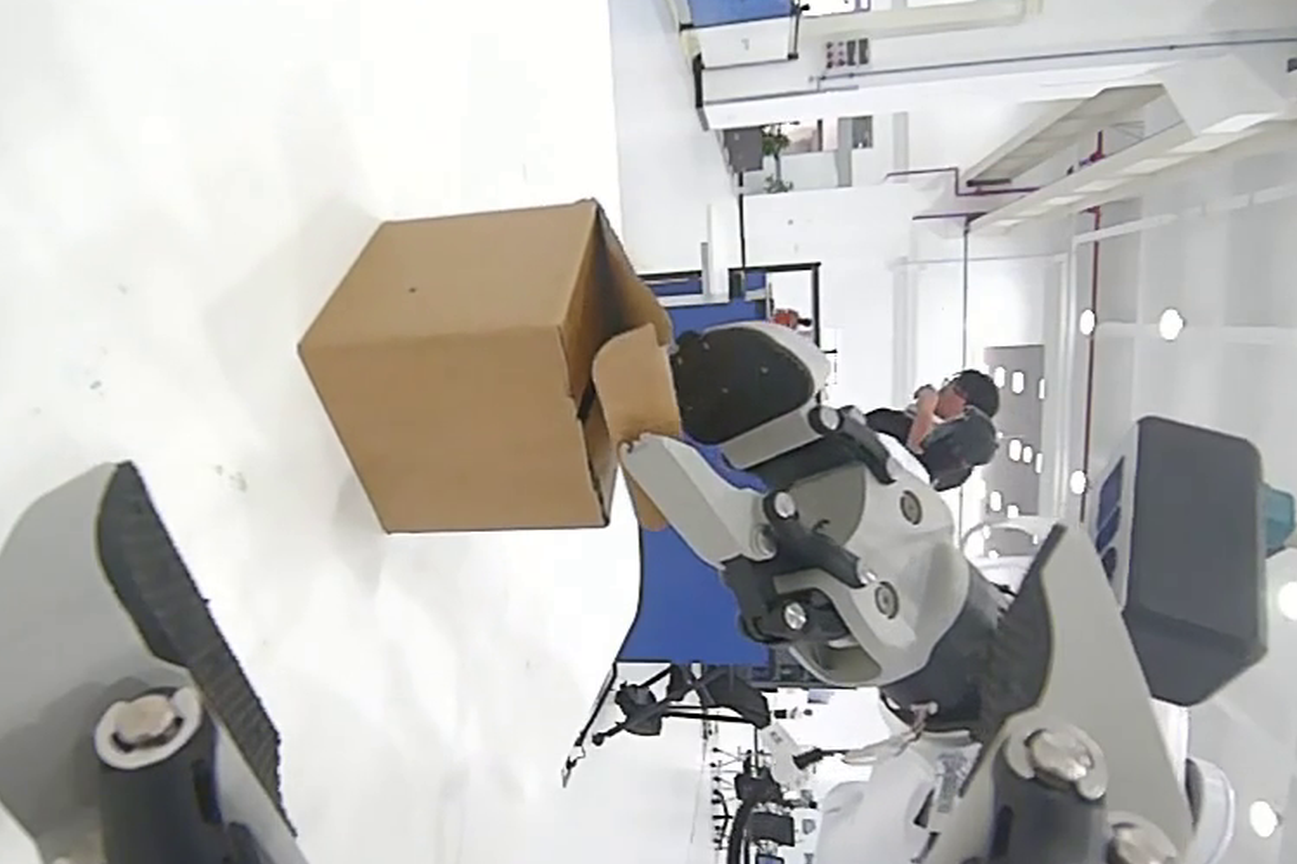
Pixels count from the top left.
Q: What does the brown cardboard carton at <487, 359> measure across?
A: ~10.5 cm.
